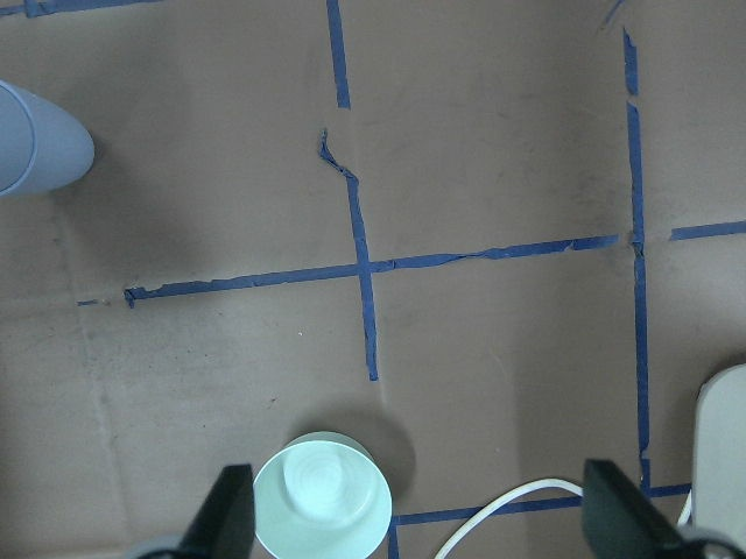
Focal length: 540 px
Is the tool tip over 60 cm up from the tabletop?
no
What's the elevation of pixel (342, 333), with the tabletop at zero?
0.0 cm
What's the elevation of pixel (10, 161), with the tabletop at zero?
12.1 cm
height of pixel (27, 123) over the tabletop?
10.4 cm
